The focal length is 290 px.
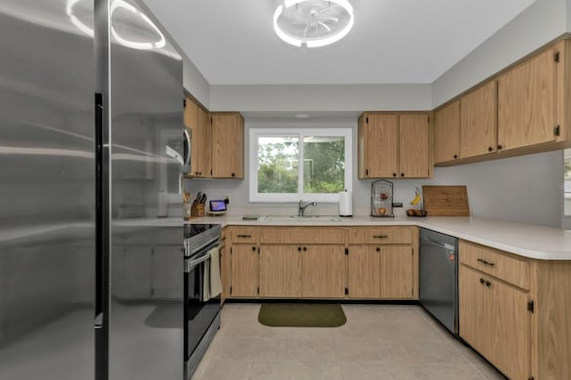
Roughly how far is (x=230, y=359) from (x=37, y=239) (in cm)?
203

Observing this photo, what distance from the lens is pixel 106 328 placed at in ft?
2.36

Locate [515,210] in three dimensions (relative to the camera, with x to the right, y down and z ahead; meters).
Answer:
(2.25, 0.20, 2.84)

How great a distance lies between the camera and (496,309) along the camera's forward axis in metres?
1.94

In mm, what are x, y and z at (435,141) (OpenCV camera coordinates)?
(1776, -574, 3417)

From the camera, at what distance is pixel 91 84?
0.63 metres

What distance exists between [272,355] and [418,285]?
179cm

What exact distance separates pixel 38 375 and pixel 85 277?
0.59 ft

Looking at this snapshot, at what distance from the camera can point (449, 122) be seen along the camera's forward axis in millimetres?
3129

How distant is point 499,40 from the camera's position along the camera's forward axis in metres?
2.29

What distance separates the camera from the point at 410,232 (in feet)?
10.3

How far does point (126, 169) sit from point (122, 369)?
54cm

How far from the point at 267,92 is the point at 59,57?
3026 mm

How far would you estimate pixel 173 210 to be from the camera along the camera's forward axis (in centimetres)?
112

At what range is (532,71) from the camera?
79.6 inches

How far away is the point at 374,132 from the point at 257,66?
5.16ft

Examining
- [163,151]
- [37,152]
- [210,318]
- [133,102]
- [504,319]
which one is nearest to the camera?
[37,152]

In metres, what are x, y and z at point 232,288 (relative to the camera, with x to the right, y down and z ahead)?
(-0.57, 1.08, 3.14)

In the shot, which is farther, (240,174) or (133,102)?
(240,174)

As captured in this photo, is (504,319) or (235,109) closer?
(504,319)

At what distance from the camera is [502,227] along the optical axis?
2.49 meters

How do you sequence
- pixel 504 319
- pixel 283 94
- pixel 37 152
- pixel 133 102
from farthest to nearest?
1. pixel 283 94
2. pixel 504 319
3. pixel 133 102
4. pixel 37 152

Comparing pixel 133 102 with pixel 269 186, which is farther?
pixel 269 186
